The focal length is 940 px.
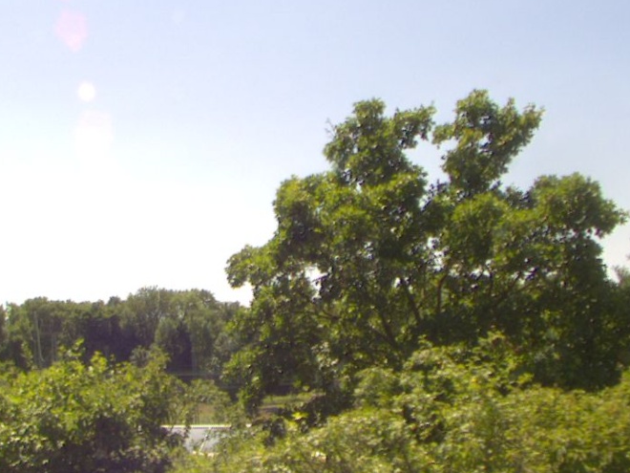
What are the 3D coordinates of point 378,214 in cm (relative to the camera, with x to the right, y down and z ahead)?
(75, -24, 1215)

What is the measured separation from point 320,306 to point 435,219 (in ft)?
6.17

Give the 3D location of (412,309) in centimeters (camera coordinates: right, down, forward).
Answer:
(133, 99, 1357)

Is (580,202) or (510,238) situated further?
(580,202)

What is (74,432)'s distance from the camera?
6756 millimetres

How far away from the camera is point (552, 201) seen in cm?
1164

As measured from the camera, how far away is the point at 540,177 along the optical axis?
41.4ft

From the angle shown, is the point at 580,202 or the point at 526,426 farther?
the point at 580,202

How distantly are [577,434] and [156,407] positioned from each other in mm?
3107

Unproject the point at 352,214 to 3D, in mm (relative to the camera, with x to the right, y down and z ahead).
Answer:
(418, -235, 11666)

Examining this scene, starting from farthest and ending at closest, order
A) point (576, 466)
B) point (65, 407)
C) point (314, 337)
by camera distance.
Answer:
1. point (314, 337)
2. point (65, 407)
3. point (576, 466)

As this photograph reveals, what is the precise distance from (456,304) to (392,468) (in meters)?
7.38

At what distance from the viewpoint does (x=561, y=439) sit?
5.53m

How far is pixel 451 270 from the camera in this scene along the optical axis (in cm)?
1362

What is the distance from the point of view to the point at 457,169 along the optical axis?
46.0ft

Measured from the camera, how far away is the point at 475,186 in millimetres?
13786

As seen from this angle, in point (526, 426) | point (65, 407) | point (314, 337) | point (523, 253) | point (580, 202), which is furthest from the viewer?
point (314, 337)

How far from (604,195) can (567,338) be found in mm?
1809

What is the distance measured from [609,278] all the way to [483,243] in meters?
1.64

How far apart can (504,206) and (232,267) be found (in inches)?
161

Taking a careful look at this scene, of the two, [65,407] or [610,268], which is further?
[610,268]

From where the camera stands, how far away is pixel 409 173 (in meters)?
12.6

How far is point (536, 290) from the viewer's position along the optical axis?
1367cm
